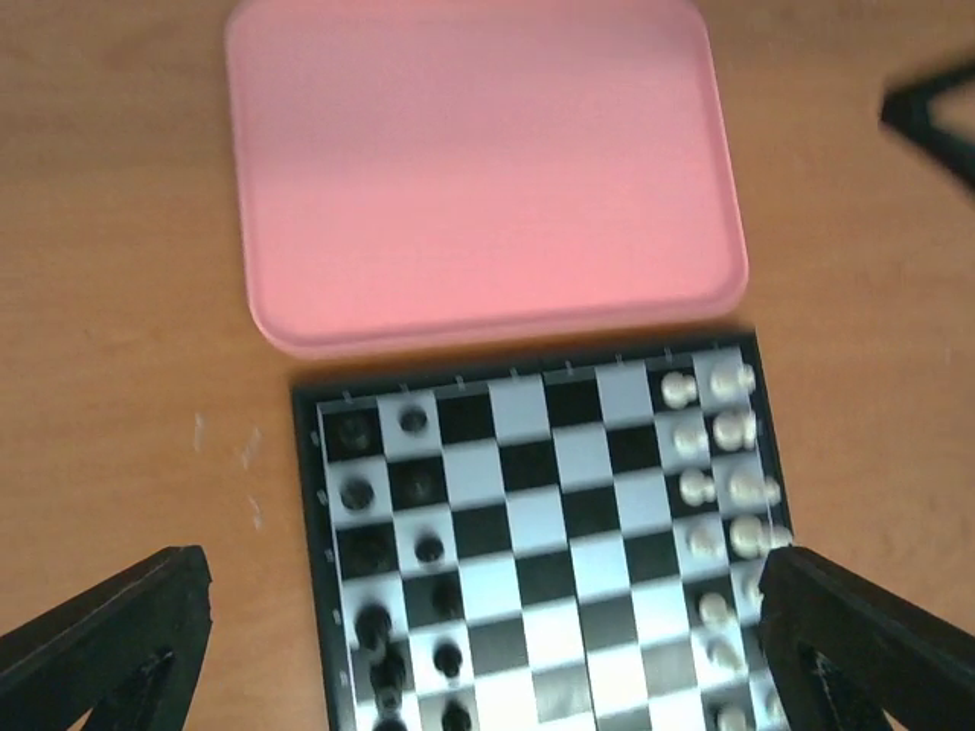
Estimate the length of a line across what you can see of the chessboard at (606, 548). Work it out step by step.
Physical size ≈ 27.9 cm
Edge pixels: (312, 583), (789, 527)
Size in the image = sqrt((789 - 312)^2 + (583 - 527)^2) = 480 px
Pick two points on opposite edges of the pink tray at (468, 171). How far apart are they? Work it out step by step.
Physical size ≈ 31.0 cm
Edge pixels: (239, 182), (723, 139)
Size in the image = sqrt((723 - 239)^2 + (182 - 139)^2) = 486 px
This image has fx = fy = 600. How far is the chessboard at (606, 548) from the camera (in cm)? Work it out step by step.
Depth = focal length * physical size / size in the image = 600 * 27.9 / 480 = 34.9 cm
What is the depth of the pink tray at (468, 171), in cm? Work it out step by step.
Depth = focal length * physical size / size in the image = 600 * 31.0 / 486 = 38.3 cm
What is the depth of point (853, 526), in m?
0.383
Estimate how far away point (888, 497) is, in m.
0.389
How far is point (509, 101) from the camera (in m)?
0.378
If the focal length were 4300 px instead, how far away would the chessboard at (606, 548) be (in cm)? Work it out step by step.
Depth = focal length * physical size / size in the image = 4300 * 27.9 / 480 = 249.9 cm
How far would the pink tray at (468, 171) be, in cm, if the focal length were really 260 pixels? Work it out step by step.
Depth = focal length * physical size / size in the image = 260 * 31.0 / 486 = 16.6 cm
